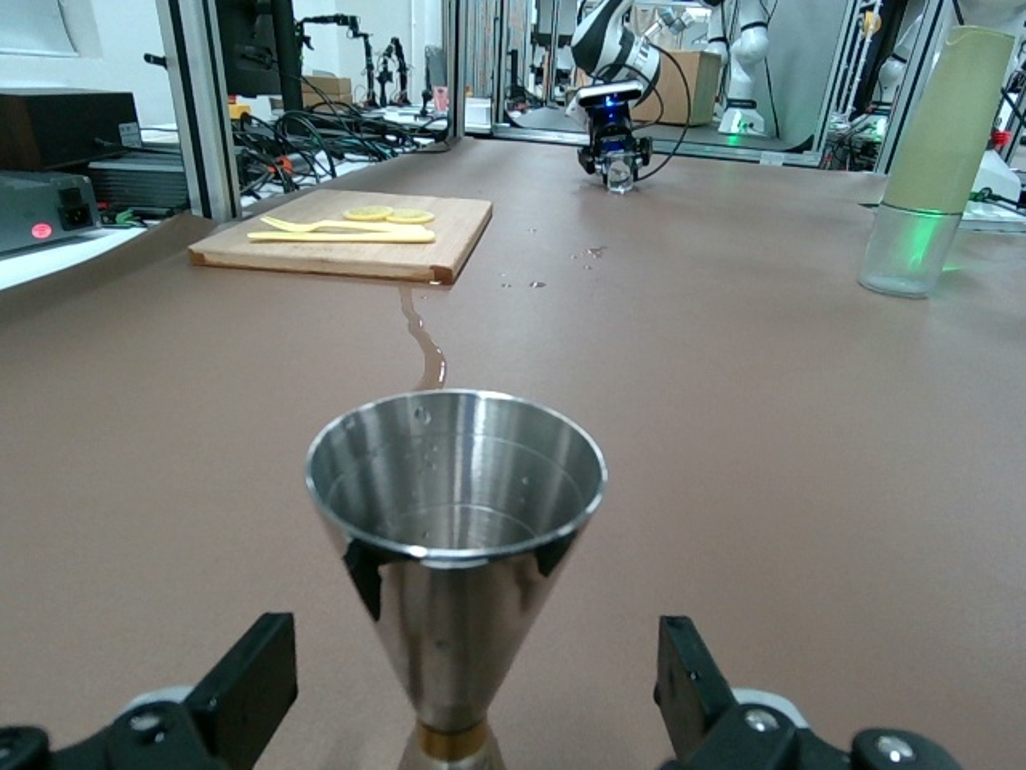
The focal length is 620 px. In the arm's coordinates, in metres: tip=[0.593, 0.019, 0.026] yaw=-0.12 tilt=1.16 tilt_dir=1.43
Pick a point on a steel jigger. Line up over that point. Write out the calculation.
Steel jigger: at (456, 562)
Spot straight below the gripper: (478, 724)
Offset right in the image ≈ -0.002 m
Offset up in the image ≈ -0.050 m (measured parallel to the ground, though from here the point appears above the landing spot)
Image right, in the arm's axes = (cos(yaw), sin(yaw)) = (cos(-0.12), sin(-0.12)) = (0.993, -0.120)
Image up, in the arm's axes = (-sin(yaw), cos(yaw)) = (0.120, 0.993)
Move = offset right × image right + offset up × image up = -0.002 × (0.993, -0.120) + (-0.050) × (0.120, 0.993) = (-0.008, -0.049) m
Target = tip + move = (0.593, 0.019) + (-0.008, -0.049) = (0.585, -0.030) m
Distance to move = √((-0.008)² + (-0.049)²) = 0.050 m
Already lined up (within 0.02 m)? 0.050 ≥ 0.02, so no
